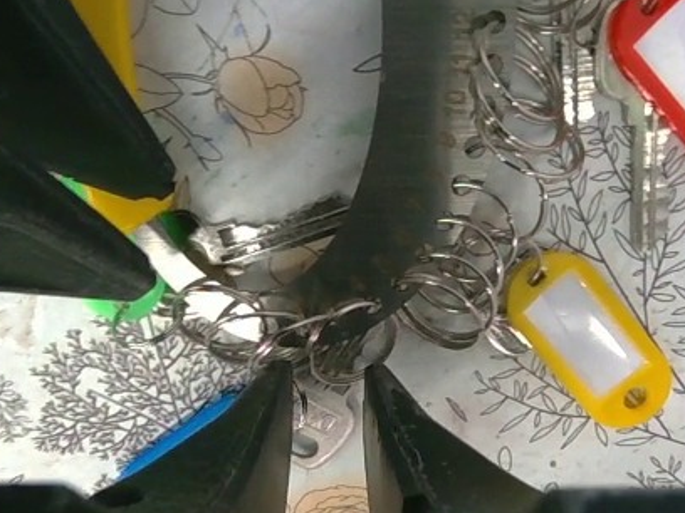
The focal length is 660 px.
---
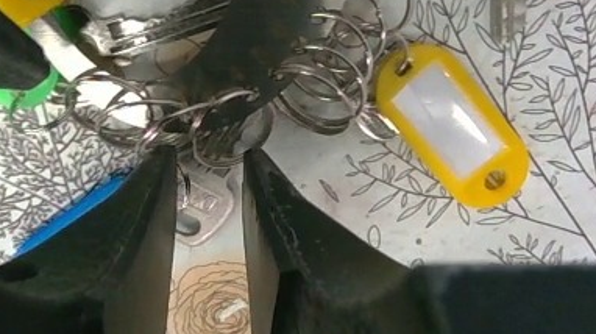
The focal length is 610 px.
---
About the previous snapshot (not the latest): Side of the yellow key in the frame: right.
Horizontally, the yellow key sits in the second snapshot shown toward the right.
